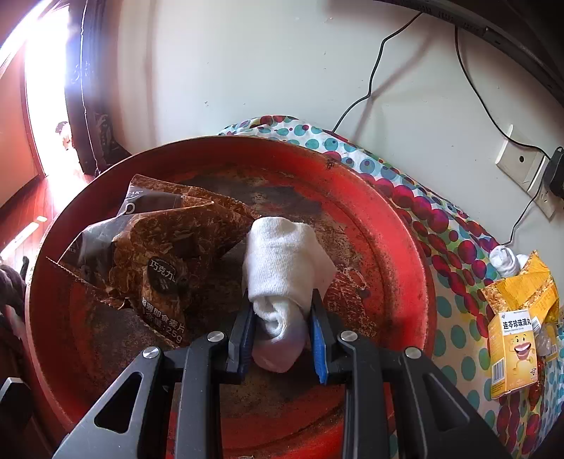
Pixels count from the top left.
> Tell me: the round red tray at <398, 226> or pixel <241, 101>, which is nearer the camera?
round red tray at <398, 226>
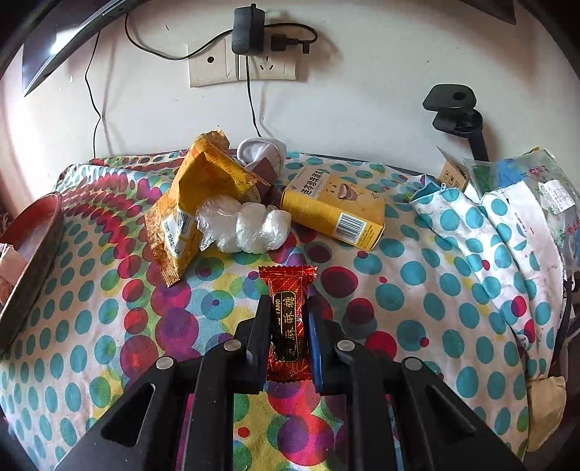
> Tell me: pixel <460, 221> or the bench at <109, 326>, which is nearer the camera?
bench at <109, 326>
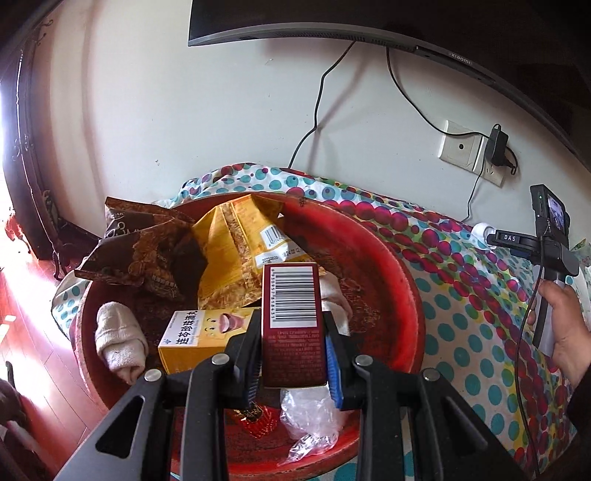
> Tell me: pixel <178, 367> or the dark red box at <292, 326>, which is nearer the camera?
dark red box at <292, 326>
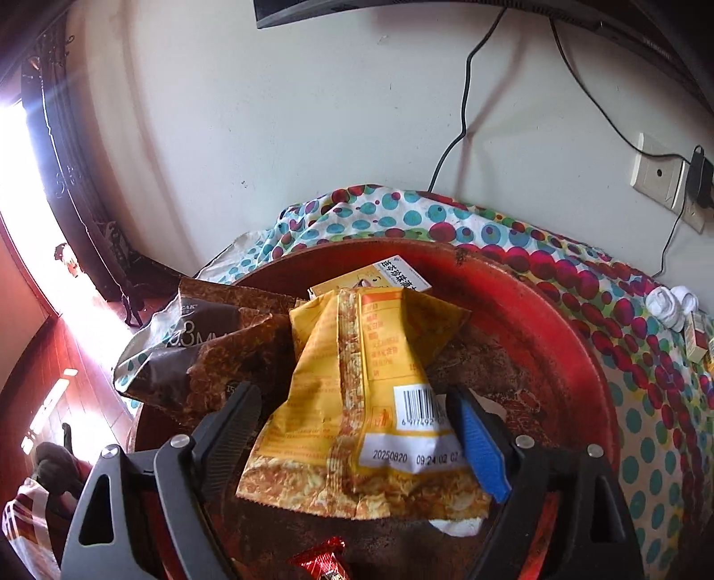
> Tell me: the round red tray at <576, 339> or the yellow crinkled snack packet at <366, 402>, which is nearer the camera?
yellow crinkled snack packet
